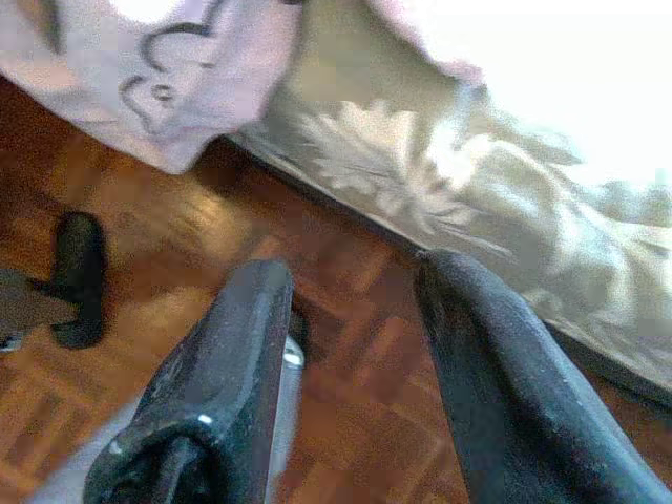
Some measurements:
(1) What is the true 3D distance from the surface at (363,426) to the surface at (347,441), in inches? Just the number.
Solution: 1.4
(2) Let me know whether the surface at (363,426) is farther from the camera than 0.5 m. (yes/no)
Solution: Yes
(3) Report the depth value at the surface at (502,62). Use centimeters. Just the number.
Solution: 22.4
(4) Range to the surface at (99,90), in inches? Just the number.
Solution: 10.1
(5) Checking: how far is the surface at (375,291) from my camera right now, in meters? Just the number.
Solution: 0.663
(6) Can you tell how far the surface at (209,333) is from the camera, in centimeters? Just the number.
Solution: 6.6
